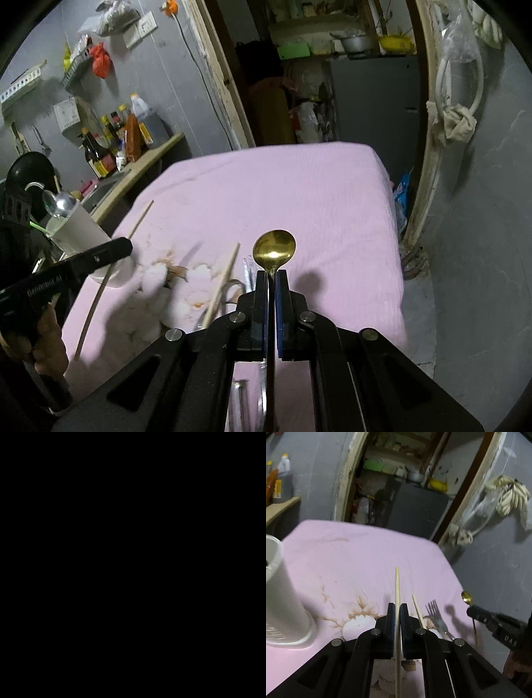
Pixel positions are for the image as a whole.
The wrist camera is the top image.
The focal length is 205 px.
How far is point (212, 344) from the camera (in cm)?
6.1
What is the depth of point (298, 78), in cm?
142.7
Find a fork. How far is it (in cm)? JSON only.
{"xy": [247, 269], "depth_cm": 20.3}
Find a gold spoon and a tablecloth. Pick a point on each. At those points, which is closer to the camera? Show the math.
Gold spoon: at (274, 247), depth ≈ 13.0 cm
Tablecloth: at (315, 205), depth ≈ 24.1 cm
Compare the depths: 13.0 < 24.1
Closer to the camera: gold spoon
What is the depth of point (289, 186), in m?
0.28
